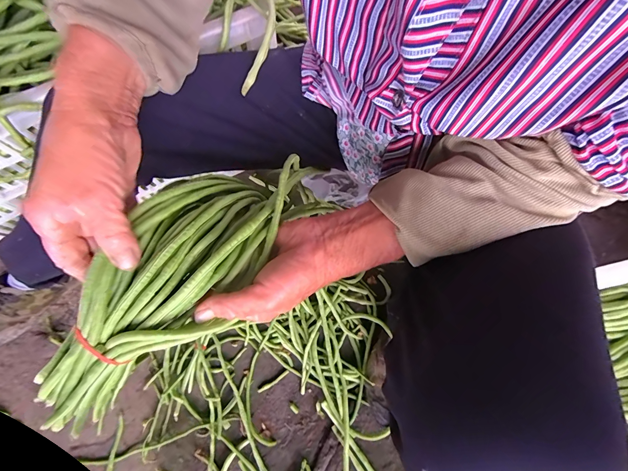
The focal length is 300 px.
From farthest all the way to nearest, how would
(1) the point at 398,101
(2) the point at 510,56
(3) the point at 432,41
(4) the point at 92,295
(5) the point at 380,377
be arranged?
(5) the point at 380,377
(1) the point at 398,101
(4) the point at 92,295
(3) the point at 432,41
(2) the point at 510,56

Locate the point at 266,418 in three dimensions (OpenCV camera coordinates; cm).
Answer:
(-8.0, 31.1, 51.5)

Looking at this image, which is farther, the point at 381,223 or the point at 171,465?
the point at 171,465

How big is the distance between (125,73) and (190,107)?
12.6 cm

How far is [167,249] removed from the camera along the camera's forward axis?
230mm

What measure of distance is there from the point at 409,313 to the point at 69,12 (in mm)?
434

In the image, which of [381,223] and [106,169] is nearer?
[106,169]

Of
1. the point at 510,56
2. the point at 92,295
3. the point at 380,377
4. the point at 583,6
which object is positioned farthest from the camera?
the point at 380,377

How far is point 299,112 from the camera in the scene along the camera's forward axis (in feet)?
1.199

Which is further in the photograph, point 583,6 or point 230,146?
point 230,146

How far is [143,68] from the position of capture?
0.735 feet

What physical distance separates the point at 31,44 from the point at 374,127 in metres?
0.382

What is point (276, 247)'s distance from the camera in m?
0.258

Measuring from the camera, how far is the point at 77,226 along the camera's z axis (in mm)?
213

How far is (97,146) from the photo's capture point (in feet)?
0.626

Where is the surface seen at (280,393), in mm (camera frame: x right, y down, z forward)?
(-58, 272, 522)

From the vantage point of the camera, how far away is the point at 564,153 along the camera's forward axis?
8.13 inches

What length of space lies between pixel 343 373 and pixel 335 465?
5.46 inches

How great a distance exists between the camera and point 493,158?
0.237 meters

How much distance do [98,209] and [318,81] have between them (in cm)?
28.4

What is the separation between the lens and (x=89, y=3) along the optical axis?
19.0 centimetres

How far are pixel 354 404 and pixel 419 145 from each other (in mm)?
428

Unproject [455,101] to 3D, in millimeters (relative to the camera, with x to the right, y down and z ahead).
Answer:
(98, -93, 211)
